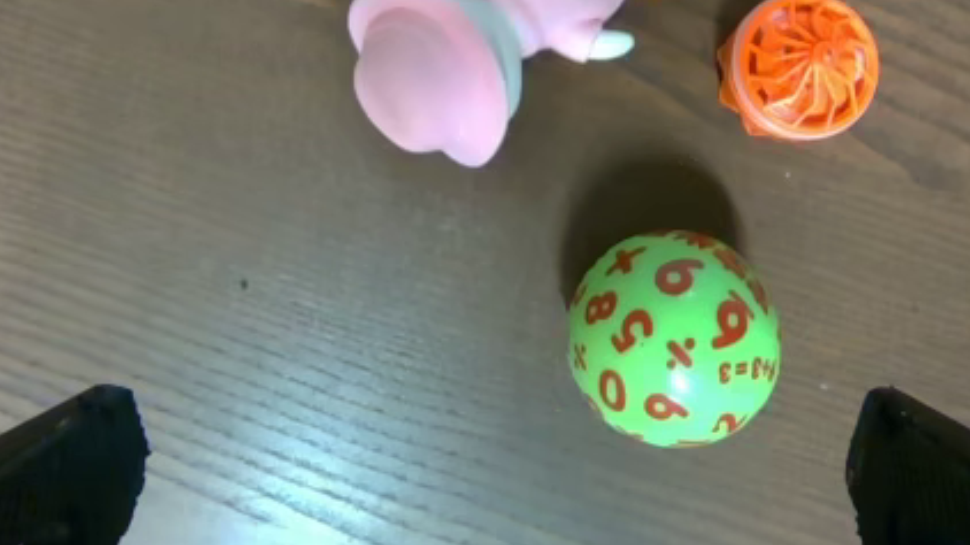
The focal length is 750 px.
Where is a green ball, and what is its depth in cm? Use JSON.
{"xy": [674, 320], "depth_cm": 20.9}
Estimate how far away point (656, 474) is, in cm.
26.9
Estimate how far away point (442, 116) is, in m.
0.23
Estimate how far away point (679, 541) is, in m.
0.27
